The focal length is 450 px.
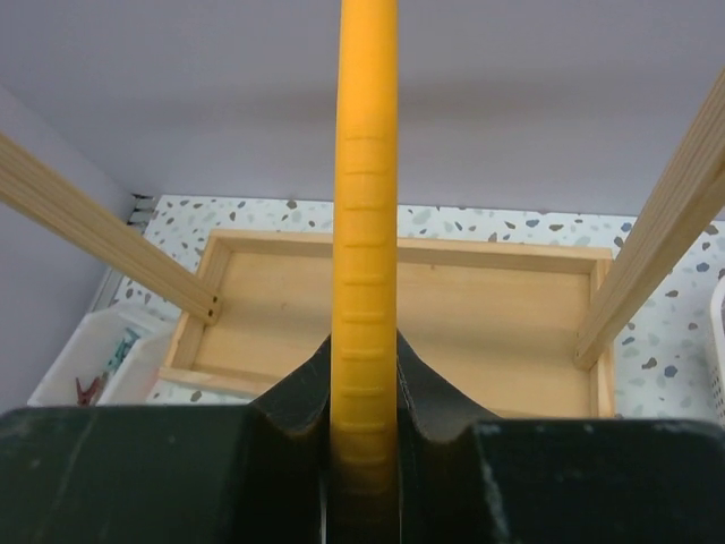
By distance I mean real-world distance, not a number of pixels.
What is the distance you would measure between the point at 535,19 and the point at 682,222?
0.800 ft

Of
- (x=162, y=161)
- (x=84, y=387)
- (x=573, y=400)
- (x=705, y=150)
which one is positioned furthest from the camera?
(x=162, y=161)

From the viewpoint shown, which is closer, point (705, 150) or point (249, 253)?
point (705, 150)

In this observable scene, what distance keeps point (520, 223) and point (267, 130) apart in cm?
37.5

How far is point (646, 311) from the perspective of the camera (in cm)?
54.7

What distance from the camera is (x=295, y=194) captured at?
738 millimetres

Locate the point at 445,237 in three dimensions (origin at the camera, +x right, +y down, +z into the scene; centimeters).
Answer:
(10.9, -6.1, 65.5)

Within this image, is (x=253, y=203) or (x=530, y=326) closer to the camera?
(x=530, y=326)

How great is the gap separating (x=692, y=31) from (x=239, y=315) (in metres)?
0.617

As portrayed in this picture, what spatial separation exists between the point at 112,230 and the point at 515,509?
1.756 feet

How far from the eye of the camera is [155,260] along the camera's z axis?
54.3 cm

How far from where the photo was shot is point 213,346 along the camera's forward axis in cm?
66.2

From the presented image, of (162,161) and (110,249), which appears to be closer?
(110,249)

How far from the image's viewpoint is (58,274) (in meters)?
0.742

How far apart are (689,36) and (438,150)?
0.270m

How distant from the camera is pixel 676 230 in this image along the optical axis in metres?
0.251

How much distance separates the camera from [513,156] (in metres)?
0.549

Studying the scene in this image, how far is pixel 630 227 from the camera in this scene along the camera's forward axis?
59.7 cm

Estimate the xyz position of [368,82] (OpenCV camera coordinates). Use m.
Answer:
(0.000, -0.034, 0.076)

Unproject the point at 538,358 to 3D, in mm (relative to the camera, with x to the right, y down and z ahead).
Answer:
(206, 98, 548)

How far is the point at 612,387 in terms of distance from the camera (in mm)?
474

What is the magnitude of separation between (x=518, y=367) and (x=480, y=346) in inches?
2.05

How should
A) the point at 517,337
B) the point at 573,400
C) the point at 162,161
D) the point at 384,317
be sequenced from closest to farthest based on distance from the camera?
1. the point at 384,317
2. the point at 573,400
3. the point at 517,337
4. the point at 162,161
